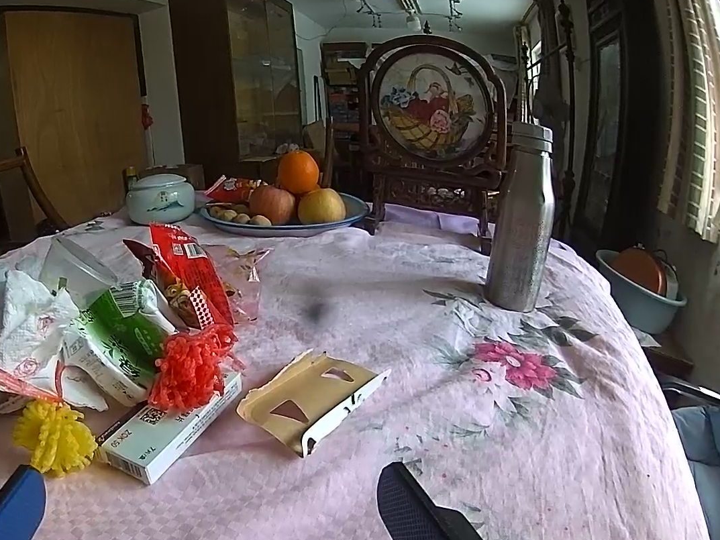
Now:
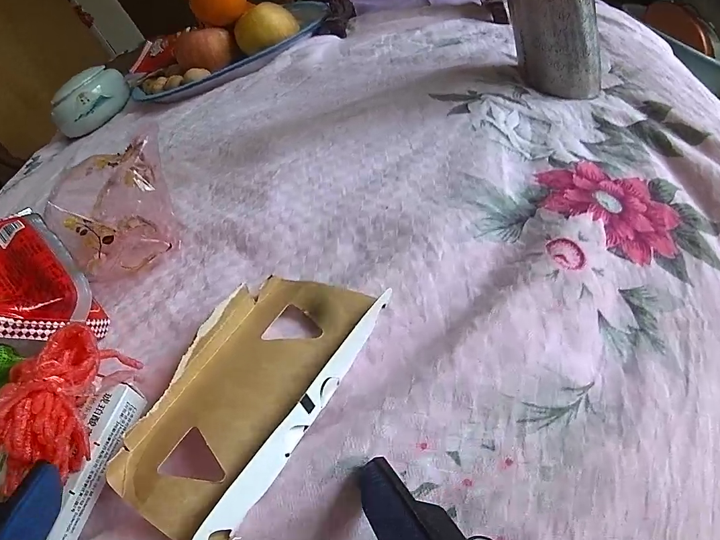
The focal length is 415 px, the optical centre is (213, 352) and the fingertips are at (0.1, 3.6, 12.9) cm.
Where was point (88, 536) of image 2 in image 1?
[195, 451]
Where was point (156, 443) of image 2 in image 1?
[267, 401]
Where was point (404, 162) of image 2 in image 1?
[401, 322]
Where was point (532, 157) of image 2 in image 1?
[474, 335]
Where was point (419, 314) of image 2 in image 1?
[400, 388]
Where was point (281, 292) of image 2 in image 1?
[329, 361]
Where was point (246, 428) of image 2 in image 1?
[317, 406]
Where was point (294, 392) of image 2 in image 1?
[341, 398]
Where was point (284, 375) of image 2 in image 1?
[335, 392]
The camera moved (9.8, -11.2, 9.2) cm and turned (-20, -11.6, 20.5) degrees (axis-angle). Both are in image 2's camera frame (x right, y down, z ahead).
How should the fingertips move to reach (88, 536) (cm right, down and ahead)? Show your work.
Match in image 1: (195, 451)
Lens distortion: large, but it mostly cancels out here
Without the rotation = (195, 451) rotated by (20, 11.6, -20.5) degrees = (288, 292)
Disparity in y = 292 - 536 = -244 px
Pixels from centre = 292 - 352 = -60 px
Depth = (focal length · move down - pixels from centre · move ahead) / disparity = (415 · (-11.2) - (-60) · 9.2) / (-244) = (-4648 - (-552)) / (-244) = -4096 / (-244) = 16.8 cm
Right of the camera ≈ -5.7 cm
Down from the camera ≈ 8.3 cm
Offset = (right, down, depth) - fingertips = (-5.7, 8.3, 16.8) - (0.1, 3.6, 12.9) = (-5.8, 4.7, 3.9) cm
Between the fingers? no
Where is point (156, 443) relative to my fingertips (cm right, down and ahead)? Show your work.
Match in image 1: (267, 401)
Lens distortion: small
Without the rotation = (267, 401) rotated by (20, 11.6, -20.5) degrees = (346, 215)
Disparity in y = 215 - 443 = -228 px
Pixels from centre = 215 - 352 = -137 px
Depth = (focal length · move down - pixels from centre · move ahead) / disparity = (415 · (-11.2) - (-137) · 9.2) / (-228) = (-4648 - (-1260.4)) / (-228) = -3387.6 / (-228) = 14.9 cm
Right of the camera = (x - centre x) · depth / focal length = (156 - 213) · 14.9 / 415 = -2.0 cm
Down from the camera = (y - centre y) · depth / focal length = (443 - 352) · 14.9 / 415 = 3.3 cm
Offset = (right, down, depth) - fingertips = (-2.0, 3.3, 14.9) - (0.1, 3.6, 12.9) = (-2.1, -0.3, 2.0) cm
Between the fingers? no
